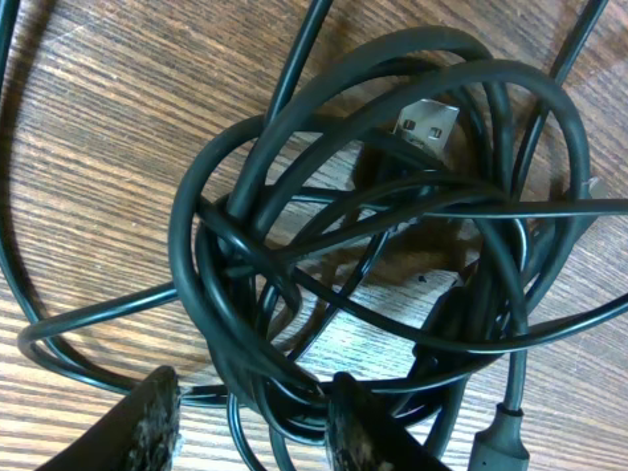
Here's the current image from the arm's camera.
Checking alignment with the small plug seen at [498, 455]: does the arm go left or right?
Right.
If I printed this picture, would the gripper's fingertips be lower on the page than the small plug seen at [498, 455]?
No.
